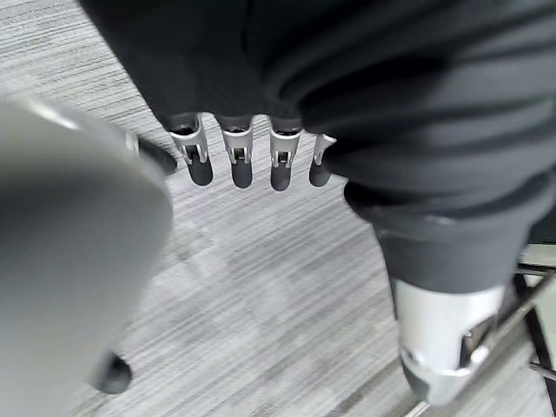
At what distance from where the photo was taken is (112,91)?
0.623 metres

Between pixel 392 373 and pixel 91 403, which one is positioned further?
pixel 392 373

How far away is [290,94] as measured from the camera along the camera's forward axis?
0.070m

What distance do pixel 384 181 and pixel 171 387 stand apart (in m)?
0.684

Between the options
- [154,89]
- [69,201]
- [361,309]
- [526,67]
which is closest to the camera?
[526,67]

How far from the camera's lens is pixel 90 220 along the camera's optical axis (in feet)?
0.546

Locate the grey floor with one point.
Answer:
(261,287)

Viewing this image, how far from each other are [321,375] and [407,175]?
761 mm

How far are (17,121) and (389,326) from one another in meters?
0.839

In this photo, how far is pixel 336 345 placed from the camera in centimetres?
71.3

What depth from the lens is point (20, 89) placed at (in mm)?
547

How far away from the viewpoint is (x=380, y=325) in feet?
2.487

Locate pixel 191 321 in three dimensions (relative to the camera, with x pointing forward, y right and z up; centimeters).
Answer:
(59.0, -20.1, -21.1)

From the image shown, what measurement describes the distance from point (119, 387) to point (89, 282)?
1.641ft

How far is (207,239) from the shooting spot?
1.945ft

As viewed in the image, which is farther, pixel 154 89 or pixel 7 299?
pixel 7 299

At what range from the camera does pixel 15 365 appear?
0.476ft

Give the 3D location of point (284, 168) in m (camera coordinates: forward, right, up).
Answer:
(0.227, 0.000, 0.048)
